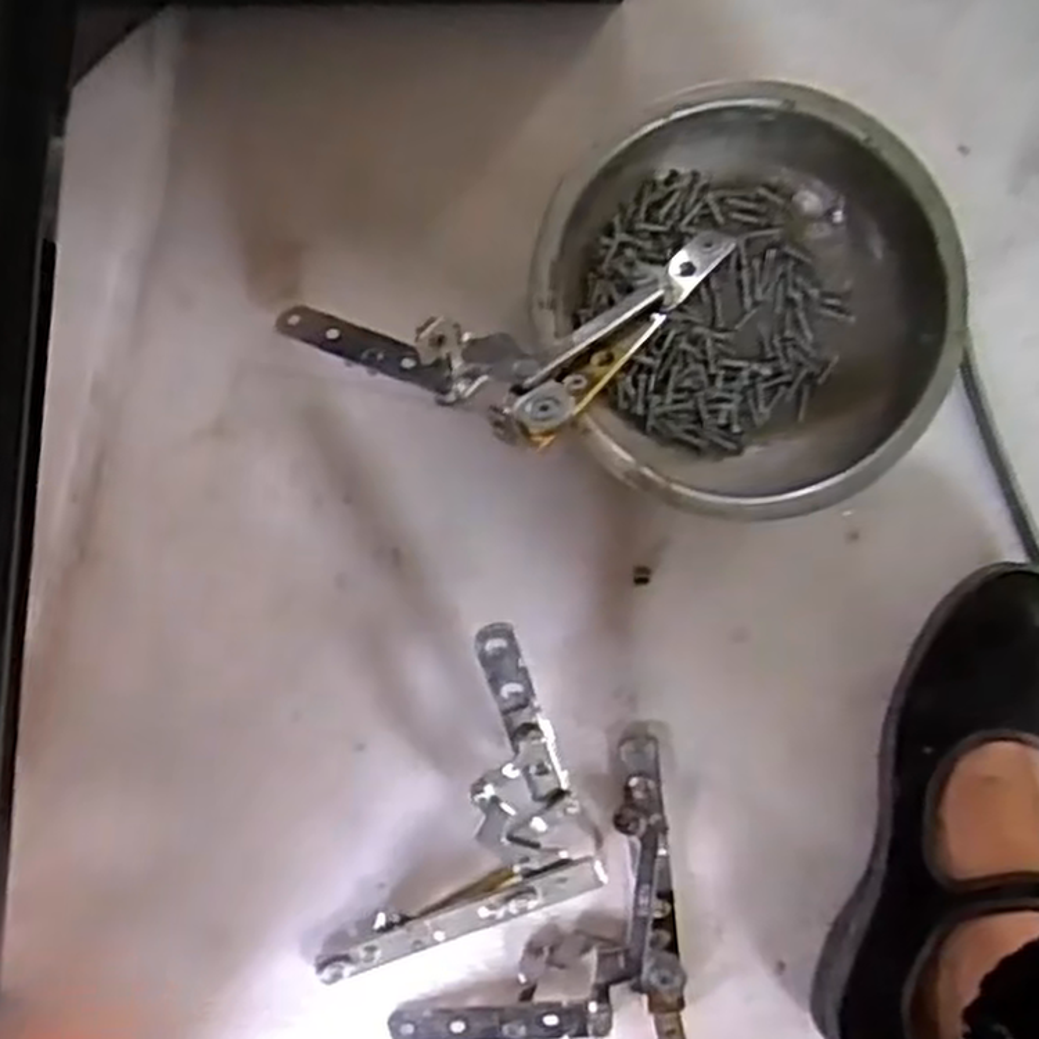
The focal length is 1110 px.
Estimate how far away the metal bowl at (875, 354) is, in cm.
48.9
